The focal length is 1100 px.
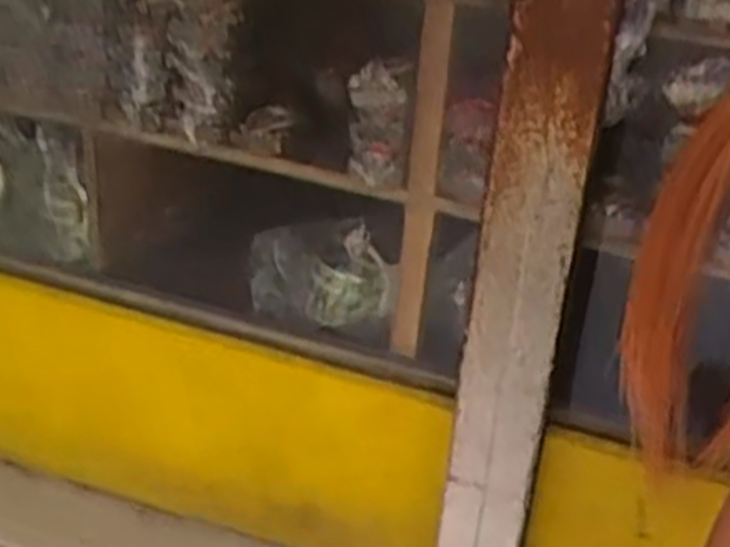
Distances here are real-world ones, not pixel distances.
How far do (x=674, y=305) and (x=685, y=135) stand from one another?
167 millimetres

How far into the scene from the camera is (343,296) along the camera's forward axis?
1359 millimetres

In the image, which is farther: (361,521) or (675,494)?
(361,521)

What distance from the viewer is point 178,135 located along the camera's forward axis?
1.329m

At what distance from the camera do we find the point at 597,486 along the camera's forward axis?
125.5 centimetres

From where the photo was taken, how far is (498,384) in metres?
1.144

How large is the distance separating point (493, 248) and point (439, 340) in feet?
1.037

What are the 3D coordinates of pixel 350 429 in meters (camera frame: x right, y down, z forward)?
(-0.019, 0.198, 1.399)

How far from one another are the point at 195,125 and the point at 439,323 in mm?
376

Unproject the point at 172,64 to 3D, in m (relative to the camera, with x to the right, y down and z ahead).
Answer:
(-0.227, -0.247, 1.306)

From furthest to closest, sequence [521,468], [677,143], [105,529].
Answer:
[105,529]
[521,468]
[677,143]

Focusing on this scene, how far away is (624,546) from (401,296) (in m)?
0.398

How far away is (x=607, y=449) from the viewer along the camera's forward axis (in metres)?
1.239

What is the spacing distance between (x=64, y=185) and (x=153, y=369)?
0.279m

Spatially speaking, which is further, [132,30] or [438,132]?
[132,30]

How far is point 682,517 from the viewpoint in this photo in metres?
1.276

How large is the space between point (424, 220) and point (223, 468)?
48.4 cm

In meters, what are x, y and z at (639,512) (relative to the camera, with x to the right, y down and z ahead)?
(0.320, 0.279, 1.273)

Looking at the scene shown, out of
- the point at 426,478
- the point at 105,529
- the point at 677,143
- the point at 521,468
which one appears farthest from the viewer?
the point at 105,529

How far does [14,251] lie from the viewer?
5.232 feet

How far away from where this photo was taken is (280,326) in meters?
1.387

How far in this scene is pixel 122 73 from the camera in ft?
4.361
